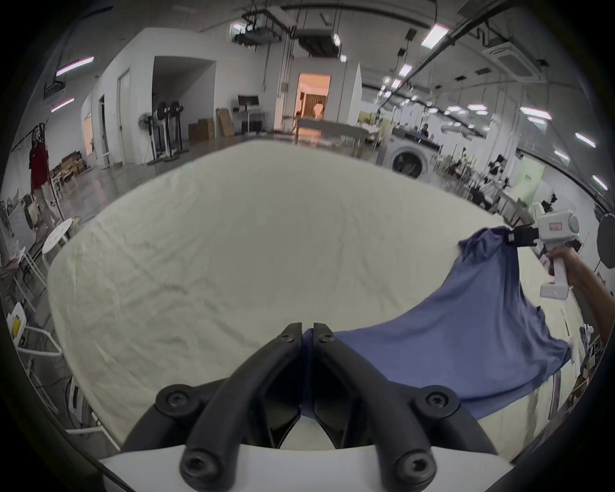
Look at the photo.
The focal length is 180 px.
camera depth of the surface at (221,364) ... 5.6 in.
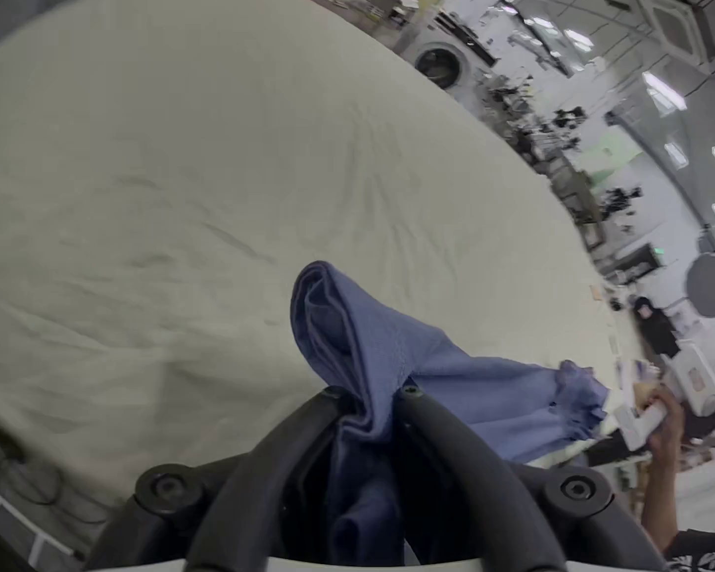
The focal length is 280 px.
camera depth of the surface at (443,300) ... 12.9 in.
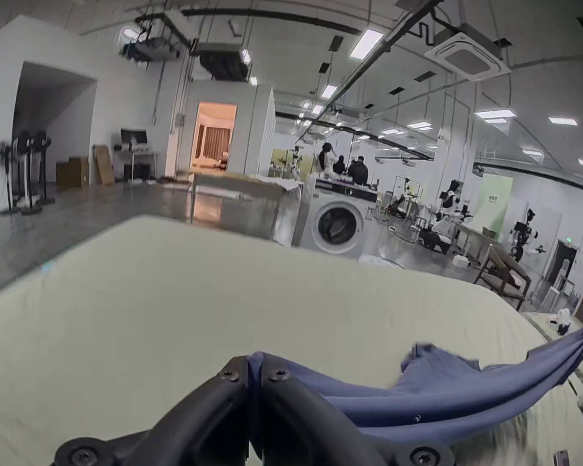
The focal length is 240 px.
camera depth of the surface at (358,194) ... 80.9 in.
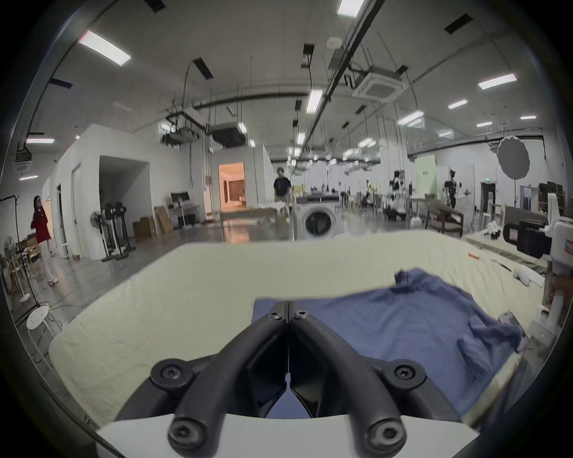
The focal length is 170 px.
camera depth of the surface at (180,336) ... 12.1 in.
